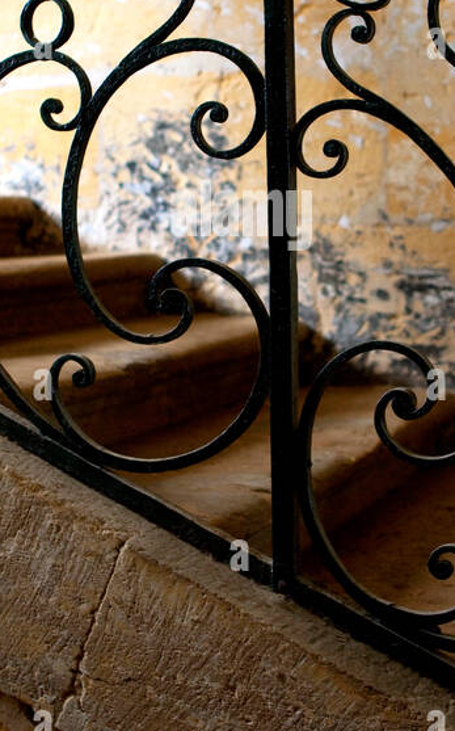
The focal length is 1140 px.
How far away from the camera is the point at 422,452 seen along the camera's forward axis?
8.39ft

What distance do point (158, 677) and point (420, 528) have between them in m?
0.82

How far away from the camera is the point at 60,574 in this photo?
4.95 feet

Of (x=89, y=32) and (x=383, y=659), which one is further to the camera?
(x=89, y=32)

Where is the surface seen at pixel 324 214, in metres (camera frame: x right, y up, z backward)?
(0.25, 0.39, -2.92)

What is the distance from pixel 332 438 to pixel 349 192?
87cm

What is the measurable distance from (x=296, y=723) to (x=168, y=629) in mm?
193

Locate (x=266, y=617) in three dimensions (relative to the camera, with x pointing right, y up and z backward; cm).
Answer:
(5, -31, -144)

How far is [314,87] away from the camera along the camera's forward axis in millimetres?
2924

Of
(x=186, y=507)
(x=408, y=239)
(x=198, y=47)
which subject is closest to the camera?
(x=198, y=47)

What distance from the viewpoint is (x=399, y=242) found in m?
2.86

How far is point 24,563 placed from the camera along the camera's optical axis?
1522mm

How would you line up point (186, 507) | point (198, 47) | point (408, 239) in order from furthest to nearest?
point (408, 239) > point (186, 507) > point (198, 47)

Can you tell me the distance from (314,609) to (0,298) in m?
1.20

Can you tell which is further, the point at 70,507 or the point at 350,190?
the point at 350,190

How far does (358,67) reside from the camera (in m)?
2.83

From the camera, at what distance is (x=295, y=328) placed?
1.43m

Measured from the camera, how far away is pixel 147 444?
2.17 metres

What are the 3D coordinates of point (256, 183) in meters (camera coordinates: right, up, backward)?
(0.07, 0.48, -2.94)

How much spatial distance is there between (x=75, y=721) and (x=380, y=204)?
5.58 ft

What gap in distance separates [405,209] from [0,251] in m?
1.08

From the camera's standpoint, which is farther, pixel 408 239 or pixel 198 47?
pixel 408 239

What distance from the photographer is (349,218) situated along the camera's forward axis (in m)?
2.90
